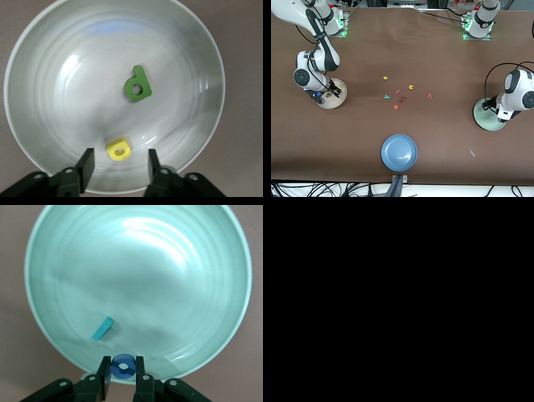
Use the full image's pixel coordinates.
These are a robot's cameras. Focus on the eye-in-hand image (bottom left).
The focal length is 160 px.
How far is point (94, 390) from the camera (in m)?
0.098
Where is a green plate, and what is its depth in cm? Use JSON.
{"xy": [57, 340], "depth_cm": 17.1}
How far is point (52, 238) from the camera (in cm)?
13.9
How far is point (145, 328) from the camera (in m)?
0.175
